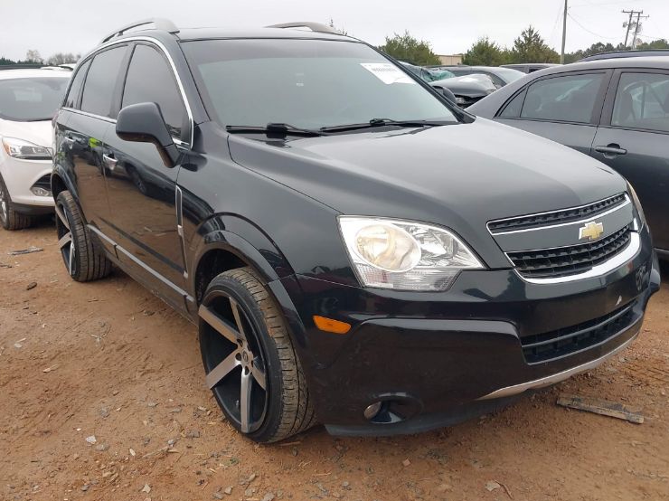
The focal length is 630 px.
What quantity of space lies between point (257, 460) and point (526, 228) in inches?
57.4

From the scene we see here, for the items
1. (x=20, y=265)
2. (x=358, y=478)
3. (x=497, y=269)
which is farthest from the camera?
(x=20, y=265)

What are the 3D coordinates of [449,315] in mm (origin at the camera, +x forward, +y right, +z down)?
(2098, 383, 215)

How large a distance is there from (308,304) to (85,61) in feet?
12.0

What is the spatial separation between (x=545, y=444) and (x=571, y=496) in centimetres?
33

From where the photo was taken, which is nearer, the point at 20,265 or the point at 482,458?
the point at 482,458

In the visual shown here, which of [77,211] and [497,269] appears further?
[77,211]

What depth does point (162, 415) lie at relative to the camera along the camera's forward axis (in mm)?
3034

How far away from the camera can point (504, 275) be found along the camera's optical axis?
2141 millimetres

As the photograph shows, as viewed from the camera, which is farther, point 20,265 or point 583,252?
point 20,265

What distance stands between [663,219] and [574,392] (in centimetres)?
173

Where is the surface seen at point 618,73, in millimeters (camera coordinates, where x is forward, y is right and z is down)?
(4631, 2057, -1278)

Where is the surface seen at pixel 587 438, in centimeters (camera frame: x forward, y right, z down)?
(271, 109, 81)

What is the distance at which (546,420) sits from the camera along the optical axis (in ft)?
9.35

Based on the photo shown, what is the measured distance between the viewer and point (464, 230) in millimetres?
2162

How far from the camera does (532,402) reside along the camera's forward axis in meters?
2.99

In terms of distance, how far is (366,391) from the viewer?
7.21ft

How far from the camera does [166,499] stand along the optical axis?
2439 mm

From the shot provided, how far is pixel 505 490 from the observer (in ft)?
7.91

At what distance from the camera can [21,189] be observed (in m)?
6.53

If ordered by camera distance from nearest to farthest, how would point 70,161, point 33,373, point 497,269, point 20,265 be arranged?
point 497,269, point 33,373, point 70,161, point 20,265

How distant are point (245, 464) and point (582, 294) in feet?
4.95

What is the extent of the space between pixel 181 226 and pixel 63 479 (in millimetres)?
1200
